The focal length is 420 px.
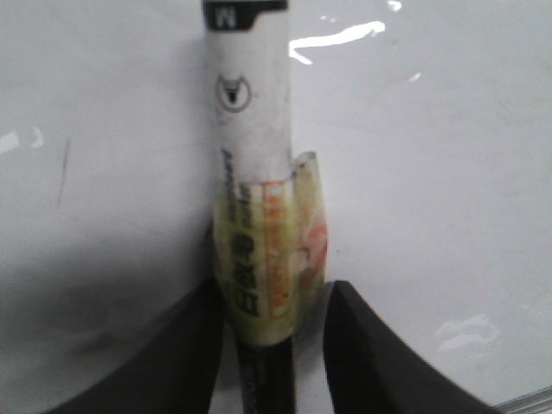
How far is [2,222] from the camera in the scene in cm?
10.4

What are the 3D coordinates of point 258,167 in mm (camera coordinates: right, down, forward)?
(-3, -4, 78)

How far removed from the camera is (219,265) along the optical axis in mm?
93

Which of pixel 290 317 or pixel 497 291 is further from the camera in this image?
pixel 497 291

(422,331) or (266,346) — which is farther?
(422,331)

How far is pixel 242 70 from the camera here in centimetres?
7.1

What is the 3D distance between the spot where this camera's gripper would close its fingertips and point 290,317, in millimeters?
24

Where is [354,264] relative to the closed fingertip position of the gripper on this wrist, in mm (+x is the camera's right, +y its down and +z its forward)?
(23, -11, 8)

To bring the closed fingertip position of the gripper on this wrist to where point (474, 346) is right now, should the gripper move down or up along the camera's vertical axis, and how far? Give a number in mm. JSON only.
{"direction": "down", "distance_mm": 19}

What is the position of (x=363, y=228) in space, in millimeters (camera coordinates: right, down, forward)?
(25, 11, 120)

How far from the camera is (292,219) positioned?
0.085 meters

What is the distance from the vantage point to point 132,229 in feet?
0.359

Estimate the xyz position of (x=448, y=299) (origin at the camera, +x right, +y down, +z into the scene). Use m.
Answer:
(0.054, 0.034, 0.134)

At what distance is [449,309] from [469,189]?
1.59 inches

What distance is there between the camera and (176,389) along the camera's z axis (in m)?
0.066

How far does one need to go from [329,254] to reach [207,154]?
0.045m

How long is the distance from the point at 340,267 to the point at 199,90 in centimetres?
6.3

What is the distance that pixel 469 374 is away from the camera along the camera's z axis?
147 mm

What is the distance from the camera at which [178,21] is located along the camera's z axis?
0.094 metres

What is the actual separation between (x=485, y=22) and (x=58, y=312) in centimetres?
13.2

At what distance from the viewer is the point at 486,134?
11.6cm

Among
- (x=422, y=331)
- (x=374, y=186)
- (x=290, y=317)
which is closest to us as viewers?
(x=290, y=317)

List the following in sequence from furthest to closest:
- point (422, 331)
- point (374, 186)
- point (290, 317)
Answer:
1. point (422, 331)
2. point (374, 186)
3. point (290, 317)

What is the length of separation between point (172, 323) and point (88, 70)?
5.8 centimetres

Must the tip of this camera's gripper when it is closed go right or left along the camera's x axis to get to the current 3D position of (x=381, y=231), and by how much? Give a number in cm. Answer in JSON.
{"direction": "right", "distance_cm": 3.0}

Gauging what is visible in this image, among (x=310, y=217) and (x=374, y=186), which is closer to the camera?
(x=310, y=217)

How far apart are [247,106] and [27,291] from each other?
81mm
